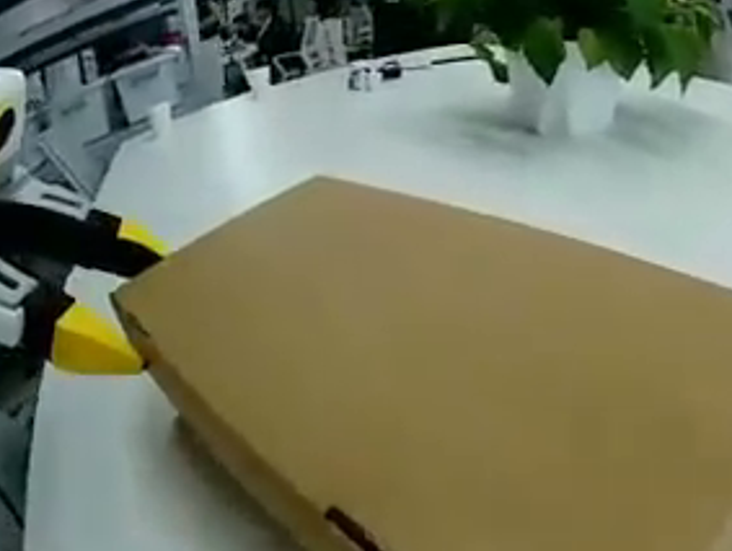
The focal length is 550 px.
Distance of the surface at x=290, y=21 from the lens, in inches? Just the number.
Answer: 217.2
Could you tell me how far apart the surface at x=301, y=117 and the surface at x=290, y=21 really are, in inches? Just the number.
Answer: 203.0
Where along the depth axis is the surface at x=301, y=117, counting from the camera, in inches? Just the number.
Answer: 41.5
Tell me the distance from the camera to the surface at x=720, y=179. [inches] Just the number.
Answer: 18.6
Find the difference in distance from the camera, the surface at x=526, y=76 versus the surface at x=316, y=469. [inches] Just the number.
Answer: 19.8
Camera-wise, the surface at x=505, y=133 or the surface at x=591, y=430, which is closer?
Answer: surface at x=591, y=430
